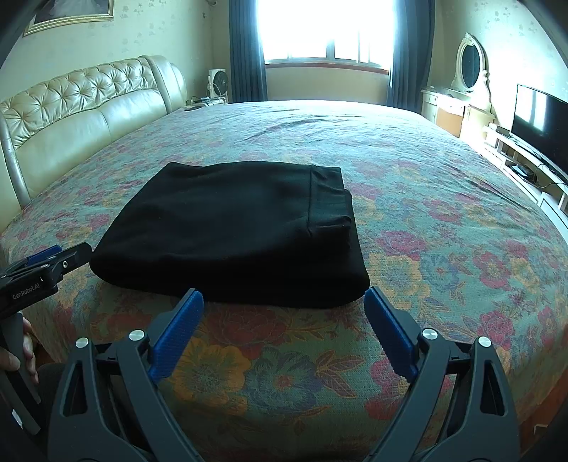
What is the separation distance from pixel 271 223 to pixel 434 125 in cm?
120.9

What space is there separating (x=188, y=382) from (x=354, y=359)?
133 millimetres

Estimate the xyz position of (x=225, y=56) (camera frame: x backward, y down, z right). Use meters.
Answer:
(-2.303, -2.506, -0.831)

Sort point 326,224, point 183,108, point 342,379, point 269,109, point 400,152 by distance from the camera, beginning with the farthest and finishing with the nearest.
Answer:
point 183,108, point 269,109, point 400,152, point 326,224, point 342,379

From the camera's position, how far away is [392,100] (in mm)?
2303

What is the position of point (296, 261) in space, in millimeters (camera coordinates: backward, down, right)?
(-174, 25, 10)

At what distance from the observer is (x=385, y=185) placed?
348 millimetres

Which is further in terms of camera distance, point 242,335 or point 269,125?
point 269,125

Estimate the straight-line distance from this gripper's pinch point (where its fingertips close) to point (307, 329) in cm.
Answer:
6.3

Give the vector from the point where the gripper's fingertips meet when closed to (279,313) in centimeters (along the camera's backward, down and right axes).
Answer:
(-5.2, 3.6, -0.5)

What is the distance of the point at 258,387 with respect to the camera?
13.1cm

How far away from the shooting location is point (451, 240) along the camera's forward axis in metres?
0.235

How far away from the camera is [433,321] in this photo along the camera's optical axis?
0.511 feet

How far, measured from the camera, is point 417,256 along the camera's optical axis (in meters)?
0.223

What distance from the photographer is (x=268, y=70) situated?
8.218ft

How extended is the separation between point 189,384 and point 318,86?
3305 millimetres

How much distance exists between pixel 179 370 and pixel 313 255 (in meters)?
0.150

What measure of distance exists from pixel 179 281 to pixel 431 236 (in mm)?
304

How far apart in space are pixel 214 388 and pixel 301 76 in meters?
3.328

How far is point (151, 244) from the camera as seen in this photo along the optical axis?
181 mm

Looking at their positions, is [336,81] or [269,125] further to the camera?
[336,81]

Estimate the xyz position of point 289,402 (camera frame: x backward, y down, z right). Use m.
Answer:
(-0.122, 0.124, 0.004)

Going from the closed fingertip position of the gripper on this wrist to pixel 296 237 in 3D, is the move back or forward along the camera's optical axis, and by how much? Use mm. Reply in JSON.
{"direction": "forward", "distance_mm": 45}

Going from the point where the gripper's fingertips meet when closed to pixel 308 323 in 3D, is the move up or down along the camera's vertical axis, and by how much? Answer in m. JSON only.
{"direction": "down", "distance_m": 0.042}

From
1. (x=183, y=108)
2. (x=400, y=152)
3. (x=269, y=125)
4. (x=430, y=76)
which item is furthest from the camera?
(x=430, y=76)

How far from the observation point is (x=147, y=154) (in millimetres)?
596

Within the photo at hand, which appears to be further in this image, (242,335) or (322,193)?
(322,193)
